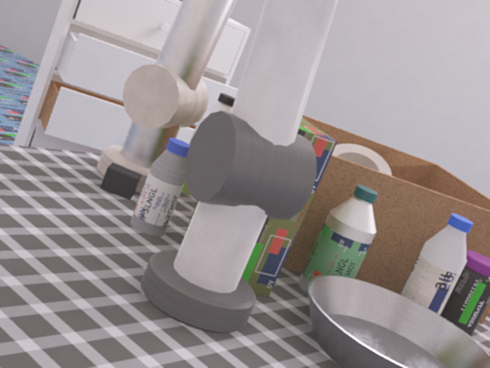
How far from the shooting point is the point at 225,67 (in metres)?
2.608

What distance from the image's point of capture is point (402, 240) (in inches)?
43.82

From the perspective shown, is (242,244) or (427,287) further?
(427,287)

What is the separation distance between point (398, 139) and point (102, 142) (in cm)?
229.4

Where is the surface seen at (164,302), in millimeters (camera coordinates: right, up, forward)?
(-81, -119, 784)

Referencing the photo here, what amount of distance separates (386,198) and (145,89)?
37.3cm

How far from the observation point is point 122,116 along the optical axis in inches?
94.34

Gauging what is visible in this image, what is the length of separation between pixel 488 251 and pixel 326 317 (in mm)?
426

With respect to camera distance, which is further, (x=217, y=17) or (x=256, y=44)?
(x=217, y=17)

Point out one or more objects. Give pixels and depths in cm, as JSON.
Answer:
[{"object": "bottle", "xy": [439, 265], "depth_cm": 100.7}]

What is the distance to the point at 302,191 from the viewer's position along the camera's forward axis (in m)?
0.786

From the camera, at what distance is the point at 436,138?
4219 mm

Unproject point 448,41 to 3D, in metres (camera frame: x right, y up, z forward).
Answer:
(1.087, 0.764, 4.159)

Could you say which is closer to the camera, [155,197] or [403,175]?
[155,197]

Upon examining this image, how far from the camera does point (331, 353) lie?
84.6cm

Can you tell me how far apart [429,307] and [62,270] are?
0.490 m

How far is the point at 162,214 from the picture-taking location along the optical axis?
985mm

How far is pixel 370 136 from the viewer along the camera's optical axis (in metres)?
4.357
